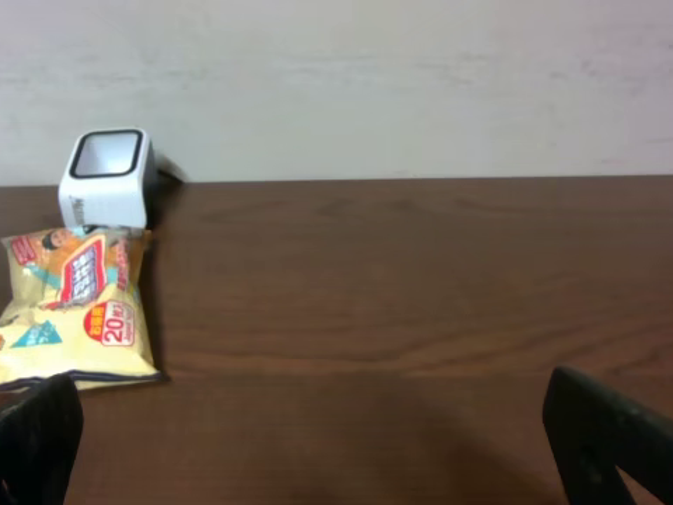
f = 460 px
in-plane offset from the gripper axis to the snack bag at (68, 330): 158 mm left / 101 mm down
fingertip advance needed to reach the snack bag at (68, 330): 177 mm
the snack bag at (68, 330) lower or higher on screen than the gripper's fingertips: higher
